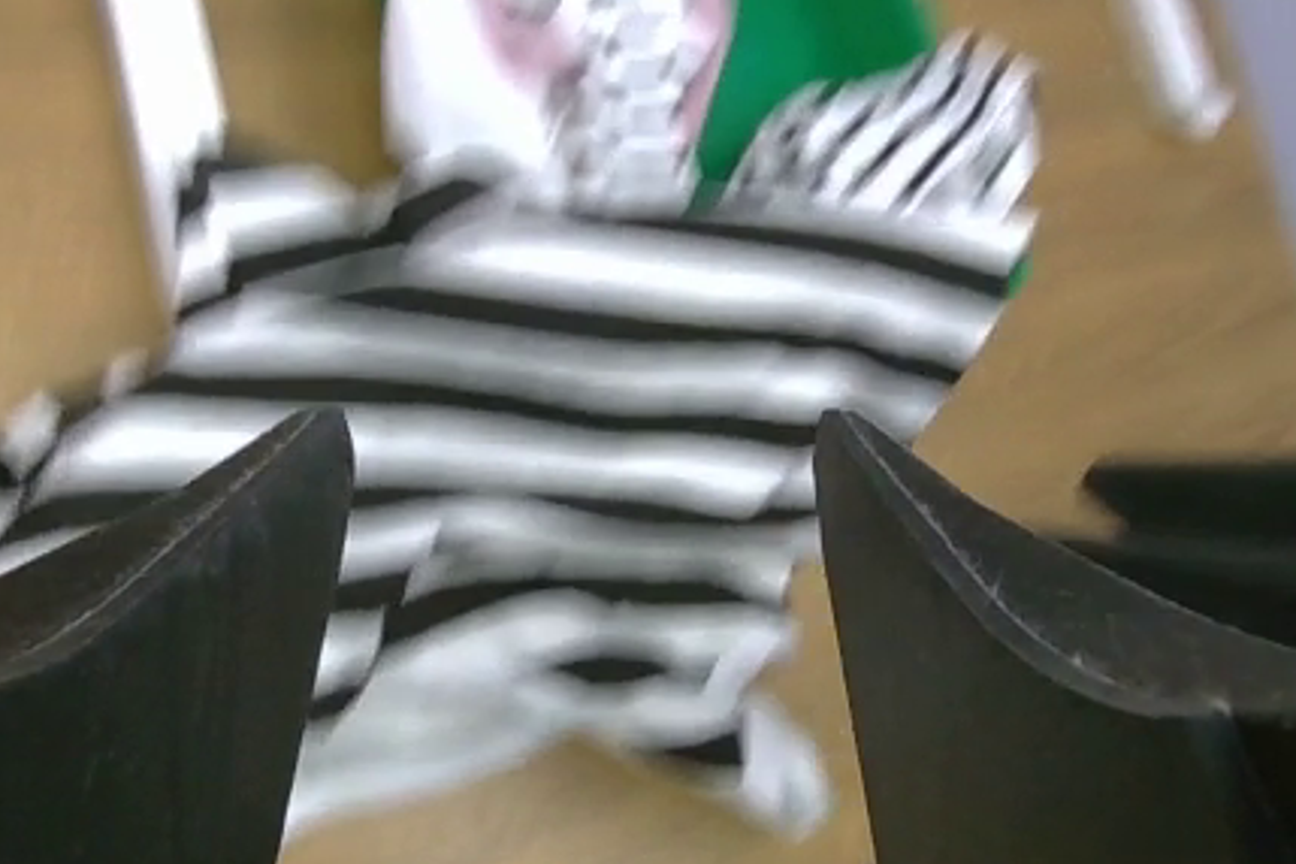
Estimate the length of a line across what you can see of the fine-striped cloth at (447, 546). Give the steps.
Real span ≈ 22.1 cm
Opposite edges: (429, 791), (475, 176)
Span in the image = √((475 - 429)² + (791 - 176)²) = 617 px
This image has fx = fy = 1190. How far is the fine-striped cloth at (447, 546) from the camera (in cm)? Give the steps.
Depth = focal length × real span / span in the image = 1190 × 22.1 / 617 = 42.6 cm
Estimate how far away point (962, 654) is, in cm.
8.6
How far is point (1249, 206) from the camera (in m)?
0.733
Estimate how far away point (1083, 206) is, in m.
0.661
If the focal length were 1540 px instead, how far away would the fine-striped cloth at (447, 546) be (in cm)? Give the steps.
Depth = focal length × real span / span in the image = 1540 × 22.1 / 617 = 55.2 cm
